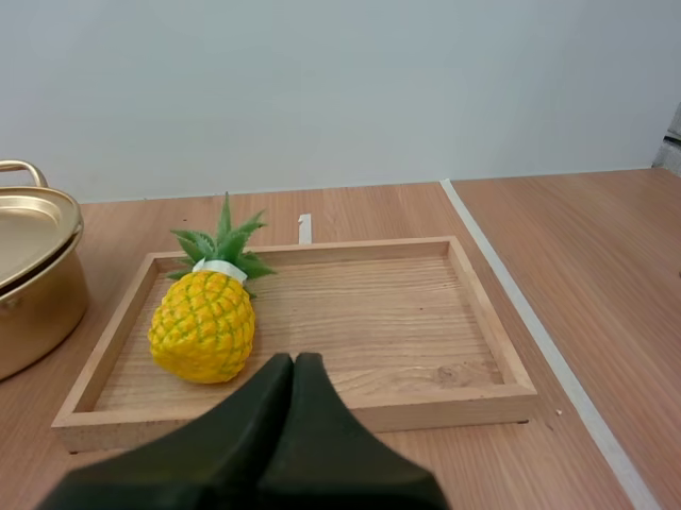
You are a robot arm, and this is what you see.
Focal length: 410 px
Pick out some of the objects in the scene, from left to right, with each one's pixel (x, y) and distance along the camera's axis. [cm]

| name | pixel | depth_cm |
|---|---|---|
| gold metal pot | [44, 296] | 26.5 |
| yellow toy pineapple | [202, 330] | 21.9 |
| wooden tray | [408, 334] | 28.3 |

